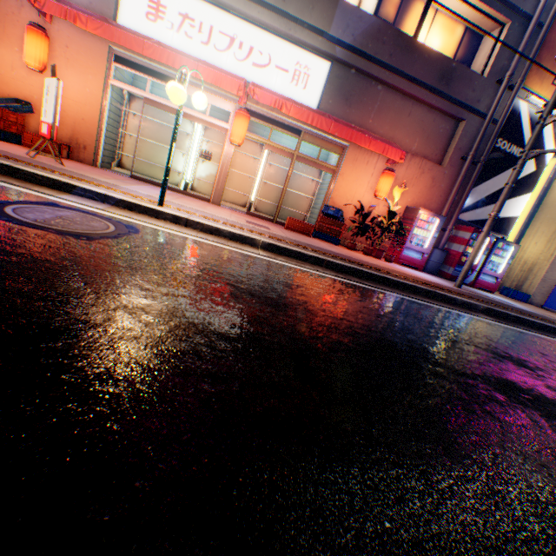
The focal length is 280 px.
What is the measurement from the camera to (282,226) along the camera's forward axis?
32.9ft

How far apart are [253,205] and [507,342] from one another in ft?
29.3

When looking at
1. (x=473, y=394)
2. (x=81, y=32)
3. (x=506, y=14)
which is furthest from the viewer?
(x=506, y=14)

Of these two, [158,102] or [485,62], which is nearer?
[158,102]

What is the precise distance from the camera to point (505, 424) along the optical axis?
6.67 ft

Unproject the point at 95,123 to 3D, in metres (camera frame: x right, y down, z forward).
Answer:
(-5.34, -4.50, 8.12)

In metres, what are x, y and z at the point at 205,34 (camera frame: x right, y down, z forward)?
(-2.10, -7.05, 8.05)

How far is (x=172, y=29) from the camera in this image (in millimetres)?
7895

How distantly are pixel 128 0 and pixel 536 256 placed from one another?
59.1ft

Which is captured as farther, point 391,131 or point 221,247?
point 391,131

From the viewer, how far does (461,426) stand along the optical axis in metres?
1.83

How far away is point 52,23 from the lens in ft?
24.0

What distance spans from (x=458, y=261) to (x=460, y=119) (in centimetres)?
503

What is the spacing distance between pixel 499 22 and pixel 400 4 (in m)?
3.25

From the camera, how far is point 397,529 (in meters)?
1.04

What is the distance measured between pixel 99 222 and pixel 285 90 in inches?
306

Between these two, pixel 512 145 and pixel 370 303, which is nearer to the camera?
pixel 370 303

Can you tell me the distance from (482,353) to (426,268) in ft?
26.3

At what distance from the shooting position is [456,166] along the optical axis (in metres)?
10.2

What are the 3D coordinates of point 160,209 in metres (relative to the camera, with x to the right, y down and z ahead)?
(-2.07, -1.20, 4.88)

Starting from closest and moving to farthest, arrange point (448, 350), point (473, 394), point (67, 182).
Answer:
point (473, 394), point (448, 350), point (67, 182)

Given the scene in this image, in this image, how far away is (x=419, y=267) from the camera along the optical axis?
10.2 m

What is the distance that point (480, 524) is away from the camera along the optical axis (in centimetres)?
117
